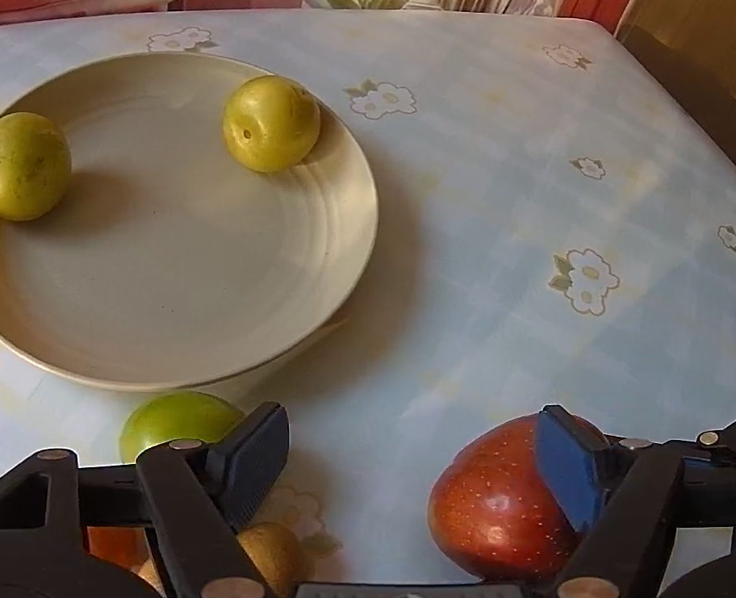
between the surface at <306, 535> and the surface at <290, 178> which is further from camera -> The surface at <290, 178>.
What's the camera depth reading for the surface at <696, 93>, in cm? Round it. -> 66 cm or so.
So how far away from us is the surface at <16, 182> in this picture, in cm? Round it. -> Estimated at 22 cm.
What's the distance to the surface at <156, 69> from the camera position, in cm? Round it. -> That's 30 cm.
